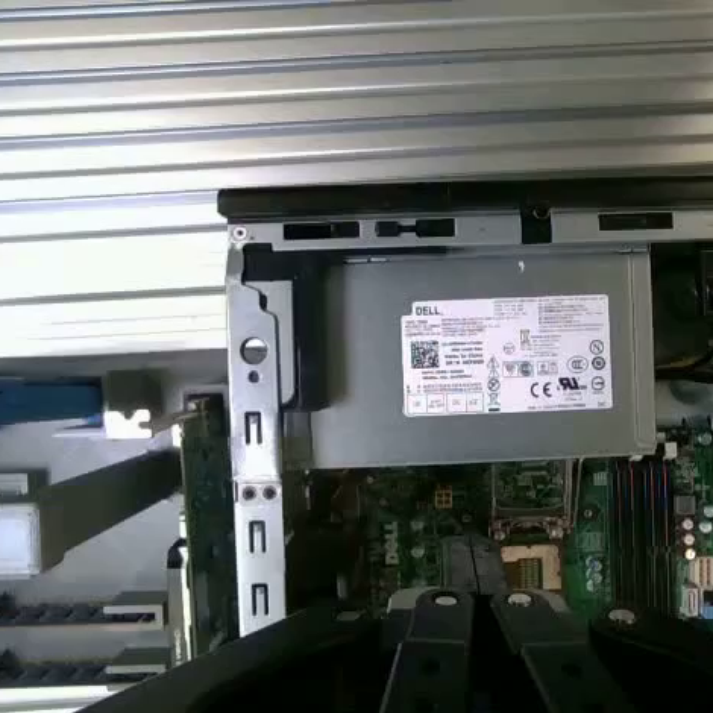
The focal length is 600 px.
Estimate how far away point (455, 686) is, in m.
0.082
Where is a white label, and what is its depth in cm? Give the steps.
Position in the image: (477, 355)
Edge pixels: (402, 359), (609, 351)
Size in the image = sqrt((609 - 402)^2 + (359 - 351)^2) = 207 px
Actual size: about 7.7 cm
Distance from the camera = focal length * actual size / size in the image = 600 * 7.7 / 207 = 22.3 cm
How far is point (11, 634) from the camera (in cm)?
36.9
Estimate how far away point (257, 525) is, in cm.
20.7
